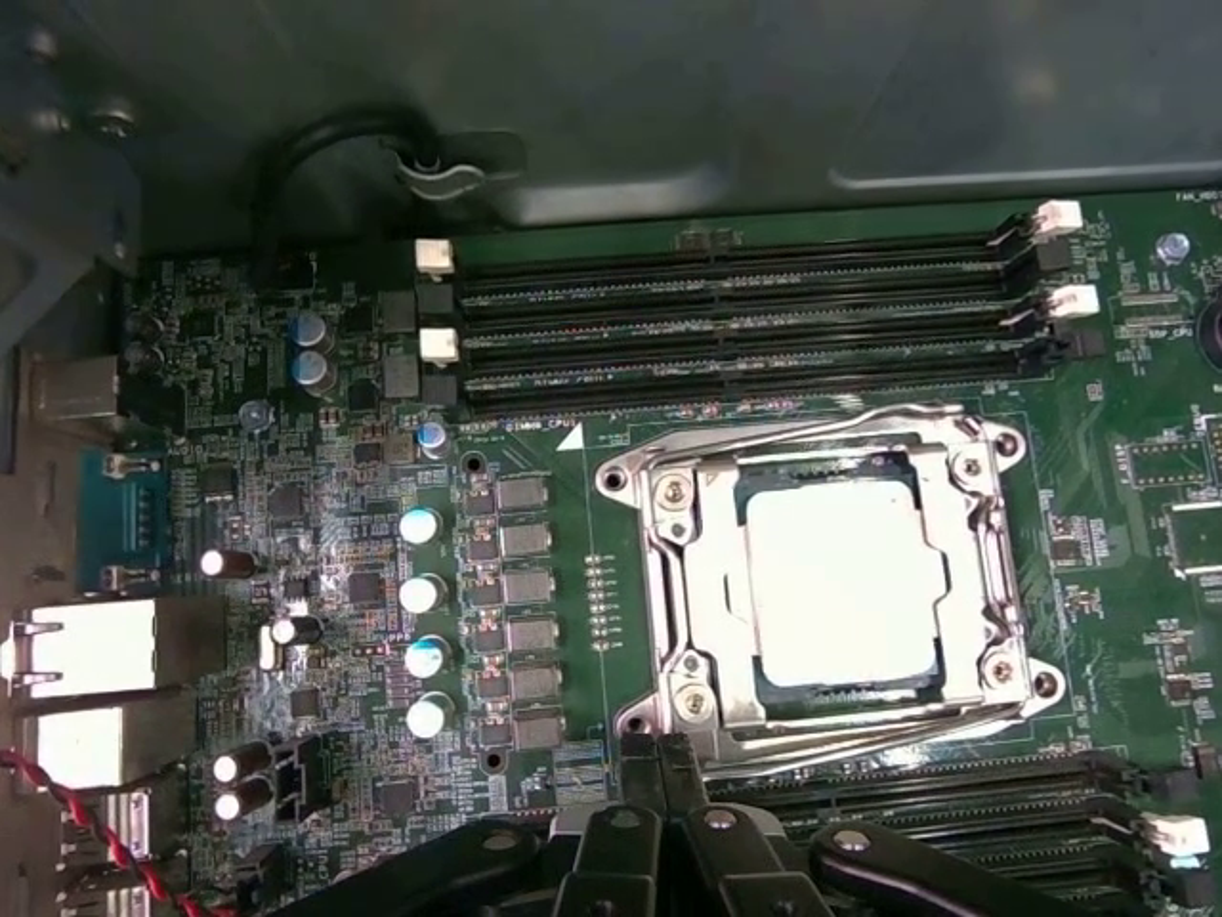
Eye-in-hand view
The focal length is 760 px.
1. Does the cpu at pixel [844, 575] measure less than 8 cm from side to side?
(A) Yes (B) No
(A)
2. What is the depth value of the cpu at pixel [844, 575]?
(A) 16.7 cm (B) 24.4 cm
(A)
